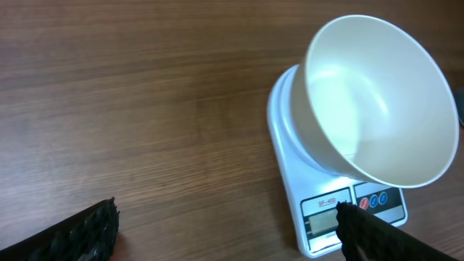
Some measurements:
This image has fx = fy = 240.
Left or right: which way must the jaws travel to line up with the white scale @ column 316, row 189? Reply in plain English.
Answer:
Pretty sure it's right.
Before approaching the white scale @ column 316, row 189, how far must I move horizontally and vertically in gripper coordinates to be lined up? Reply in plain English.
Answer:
Move 9.3 cm right and 9.8 cm down.
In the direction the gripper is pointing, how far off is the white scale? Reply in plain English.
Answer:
The white scale: 13.2 cm.
